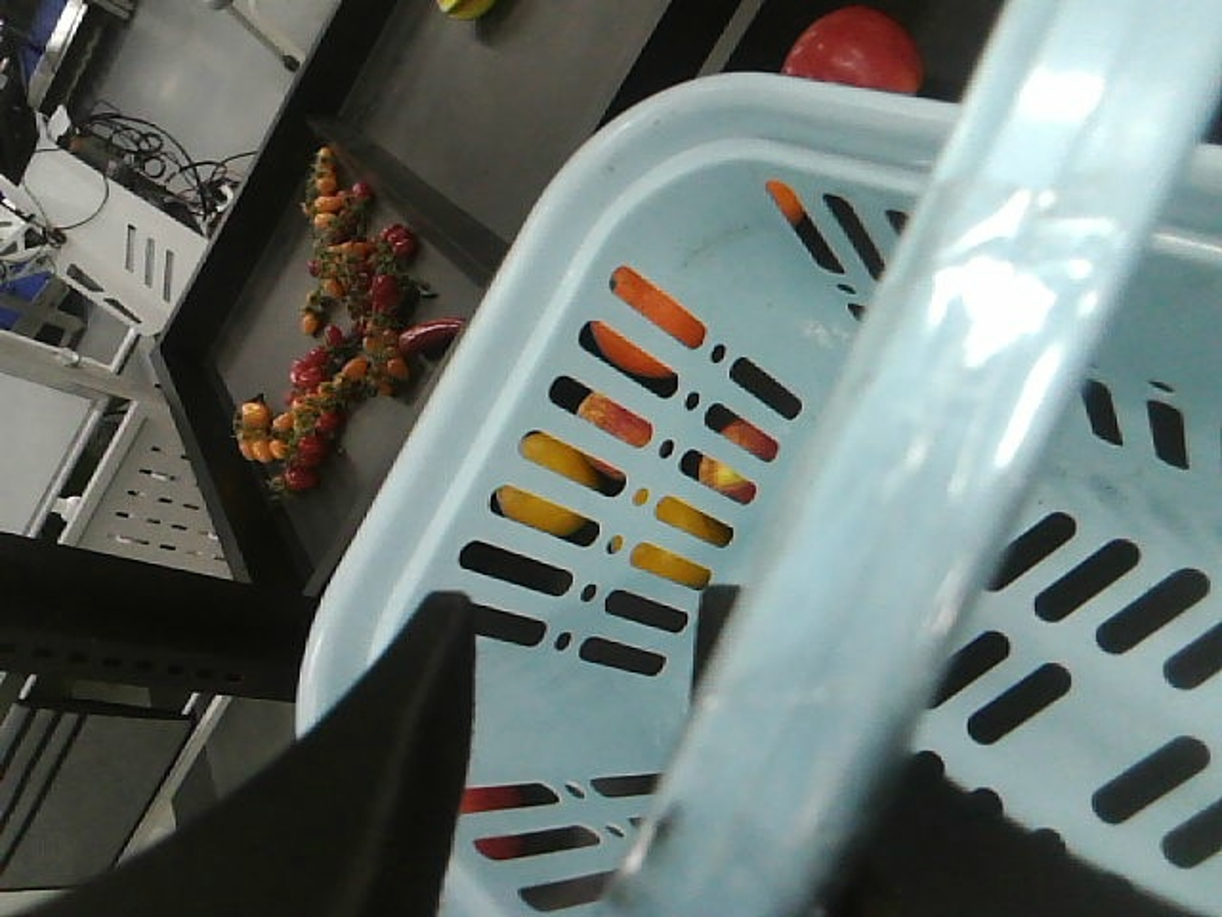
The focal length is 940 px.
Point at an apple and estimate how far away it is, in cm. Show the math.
Location: (854, 46)
Endpoints: (798, 36), (919, 55)
Apparent size = sqrt((919 - 798)**2 + (55 - 36)**2) = 122 px
Real size ~ 7.7 cm
Distance from the camera = focal length * real size / apparent size = 940 * 7.7 / 122 = 59.3 cm
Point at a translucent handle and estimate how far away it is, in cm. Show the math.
Location: (1089, 106)
Endpoints: (824, 417), (1015, 505)
Apparent size = sqrt((1015 - 824)**2 + (505 - 417)**2) = 210 px
Real size ~ 1.5 cm
Distance from the camera = focal length * real size / apparent size = 940 * 1.5 / 210 = 6.7 cm
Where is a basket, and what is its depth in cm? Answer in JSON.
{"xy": [739, 209], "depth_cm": 23.4}
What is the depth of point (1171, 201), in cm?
15.8
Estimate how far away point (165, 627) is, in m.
0.749
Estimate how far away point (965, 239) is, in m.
0.072
